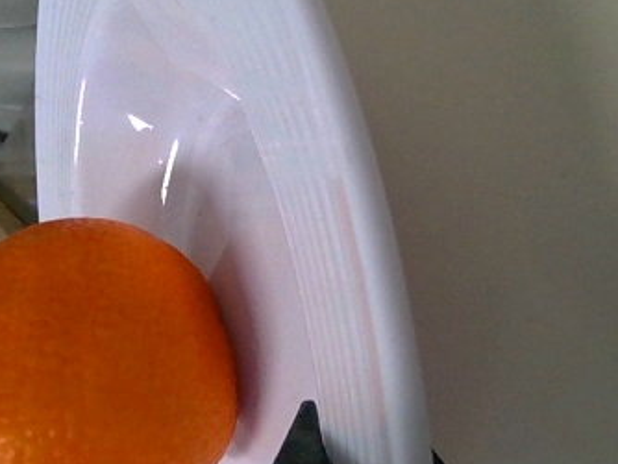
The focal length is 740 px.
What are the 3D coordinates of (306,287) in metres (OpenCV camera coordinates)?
(0.000, 0.006, 0.082)

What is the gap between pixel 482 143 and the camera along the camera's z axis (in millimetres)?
117

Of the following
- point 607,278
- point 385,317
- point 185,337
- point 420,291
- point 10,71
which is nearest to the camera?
point 385,317

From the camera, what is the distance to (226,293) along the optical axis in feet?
0.548

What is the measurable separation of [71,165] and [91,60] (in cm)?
4.0

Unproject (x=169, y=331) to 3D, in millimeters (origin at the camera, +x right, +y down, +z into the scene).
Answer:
(-29, 20, 149)

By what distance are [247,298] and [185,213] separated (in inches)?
1.39

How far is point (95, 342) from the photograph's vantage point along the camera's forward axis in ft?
0.462

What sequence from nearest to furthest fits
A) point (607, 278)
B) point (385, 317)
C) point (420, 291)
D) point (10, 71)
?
1. point (385, 317)
2. point (607, 278)
3. point (420, 291)
4. point (10, 71)

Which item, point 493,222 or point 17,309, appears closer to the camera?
point 493,222

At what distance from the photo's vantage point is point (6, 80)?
37.0cm

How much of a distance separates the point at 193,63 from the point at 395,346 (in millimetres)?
112

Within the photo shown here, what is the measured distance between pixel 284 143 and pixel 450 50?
0.174 ft

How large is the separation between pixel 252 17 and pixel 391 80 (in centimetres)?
5.6

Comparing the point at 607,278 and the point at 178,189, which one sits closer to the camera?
the point at 607,278

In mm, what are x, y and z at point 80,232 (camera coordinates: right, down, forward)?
(-49, 0, 155)

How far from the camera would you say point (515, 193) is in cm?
11.2

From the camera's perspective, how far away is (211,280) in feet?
0.568

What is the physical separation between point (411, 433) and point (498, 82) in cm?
6.5

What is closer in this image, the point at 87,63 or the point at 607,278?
the point at 607,278

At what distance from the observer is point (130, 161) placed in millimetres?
199

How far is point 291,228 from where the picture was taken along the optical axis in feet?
0.273

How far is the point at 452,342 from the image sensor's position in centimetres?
12.5
